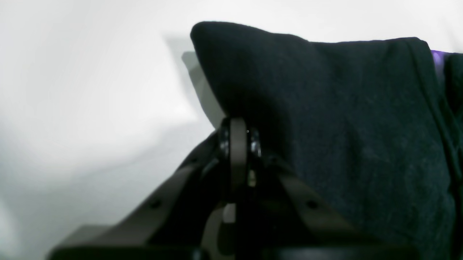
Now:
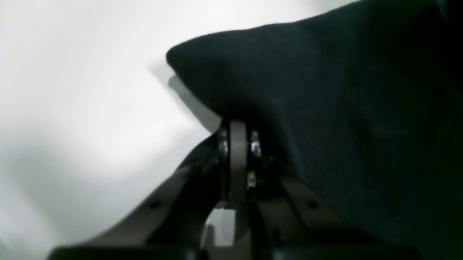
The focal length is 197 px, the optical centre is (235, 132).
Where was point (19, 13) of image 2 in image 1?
out of view
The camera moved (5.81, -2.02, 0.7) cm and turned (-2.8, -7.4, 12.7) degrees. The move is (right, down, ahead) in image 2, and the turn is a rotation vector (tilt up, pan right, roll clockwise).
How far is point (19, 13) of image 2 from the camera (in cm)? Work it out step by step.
Match in image 1: out of view, so can't triangulate
Depth by eye ~ 11.7 cm
